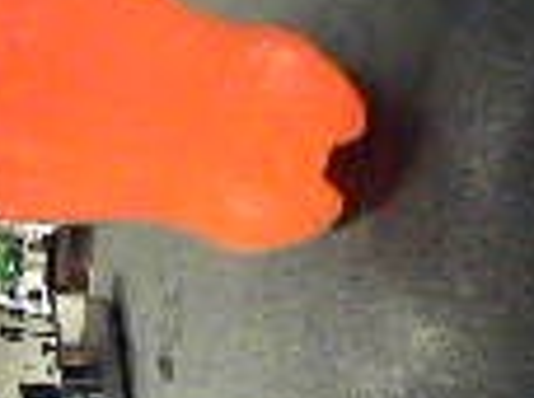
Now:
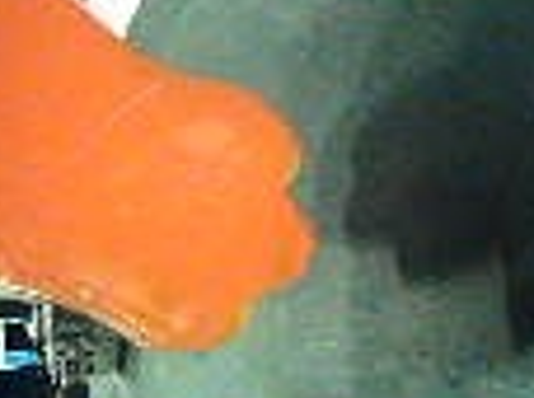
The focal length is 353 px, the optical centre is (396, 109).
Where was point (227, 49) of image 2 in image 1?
hidden
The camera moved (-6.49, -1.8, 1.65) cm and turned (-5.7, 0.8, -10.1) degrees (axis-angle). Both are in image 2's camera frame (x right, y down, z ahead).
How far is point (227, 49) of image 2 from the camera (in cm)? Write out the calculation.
Match in image 1: hidden, so can't triangulate
Depth by eye ≈ 27.1 cm
